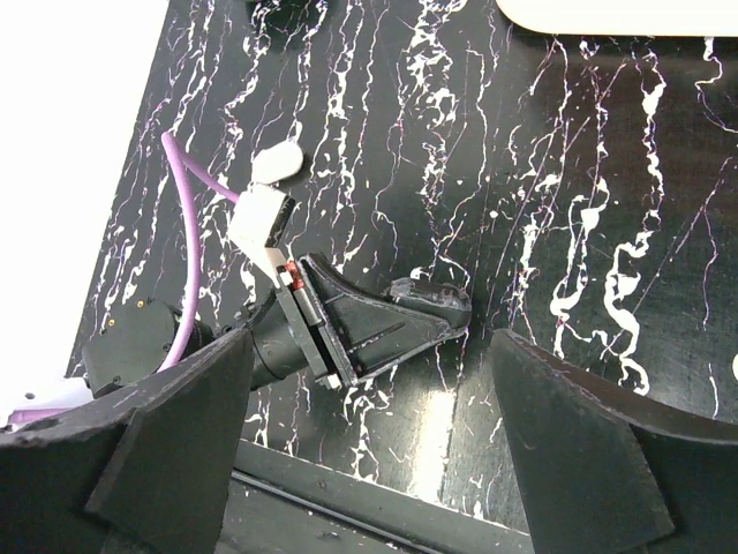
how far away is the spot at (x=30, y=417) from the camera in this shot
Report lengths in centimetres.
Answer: 27.7 centimetres
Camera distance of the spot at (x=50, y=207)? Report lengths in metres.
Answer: 0.659 metres
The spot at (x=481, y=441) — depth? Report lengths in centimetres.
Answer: 37.1 centimetres
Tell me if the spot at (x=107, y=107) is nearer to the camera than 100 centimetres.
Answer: yes
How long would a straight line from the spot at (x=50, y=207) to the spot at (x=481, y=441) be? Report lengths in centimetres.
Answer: 67.9 centimetres
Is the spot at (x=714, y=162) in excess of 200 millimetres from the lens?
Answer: yes
